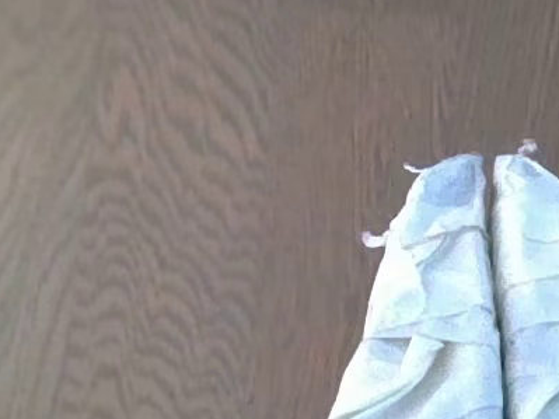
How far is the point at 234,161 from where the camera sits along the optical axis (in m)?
0.668

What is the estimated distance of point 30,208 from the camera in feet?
2.253

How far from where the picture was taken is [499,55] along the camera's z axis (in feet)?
2.129

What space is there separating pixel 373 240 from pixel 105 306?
19.7cm

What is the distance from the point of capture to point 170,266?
2.184 feet

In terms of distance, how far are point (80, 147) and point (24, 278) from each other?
10.2 cm

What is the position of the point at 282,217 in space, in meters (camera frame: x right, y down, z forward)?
(0.004, 0.006, 0.658)

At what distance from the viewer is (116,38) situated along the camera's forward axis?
693 mm

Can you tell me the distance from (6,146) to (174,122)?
12.5 cm

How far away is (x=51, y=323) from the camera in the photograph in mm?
674

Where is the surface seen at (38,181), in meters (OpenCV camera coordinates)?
(-0.173, -0.020, 0.688)

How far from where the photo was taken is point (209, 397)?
65.0 centimetres

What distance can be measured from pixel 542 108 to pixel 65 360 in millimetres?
387

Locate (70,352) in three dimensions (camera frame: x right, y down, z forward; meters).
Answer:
(-0.147, 0.102, 0.669)

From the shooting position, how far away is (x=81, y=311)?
0.671 meters

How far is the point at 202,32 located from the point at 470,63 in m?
0.198

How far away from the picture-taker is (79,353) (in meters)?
0.668

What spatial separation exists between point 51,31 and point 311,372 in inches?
12.47
